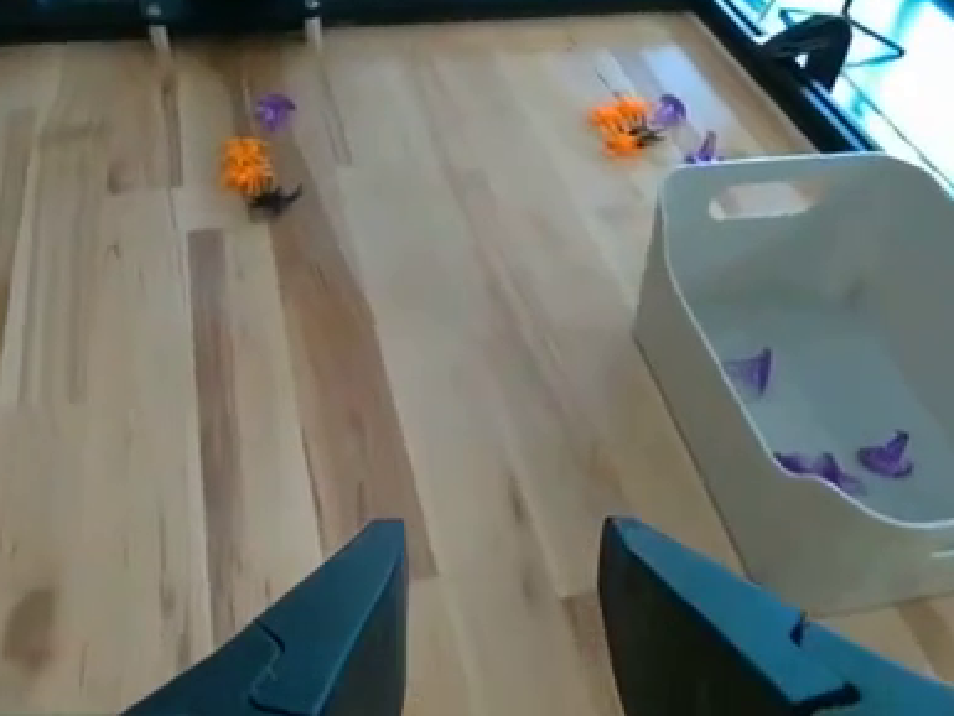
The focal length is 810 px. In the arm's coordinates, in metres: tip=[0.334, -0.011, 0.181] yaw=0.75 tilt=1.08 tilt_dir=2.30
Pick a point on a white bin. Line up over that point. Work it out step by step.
White bin: at (923, 343)
Spot straight below the gripper: below the image
Error right in the image ≈ 0.228 m
Error up in the image ≈ 0.222 m
Image right, in the arm's axes = (cos(yaw), sin(yaw)) = (cos(0.75), sin(0.75)) = (0.732, 0.682)
Image up, in the arm's axes = (-sin(yaw), cos(yaw)) = (-0.682, 0.732)
Move = error right × image right + error up × image up = 0.228 × (0.732, 0.682) + 0.222 × (-0.682, 0.732) = (0.015, 0.318) m
Target = tip + move = (0.334, -0.011) + (0.015, 0.318) = (0.349, 0.307) m
Distance to move = √(0.015² + 0.318²) = 0.318 m
Lined up already (within 0.02 m)? 0.318 ≥ 0.02, so no
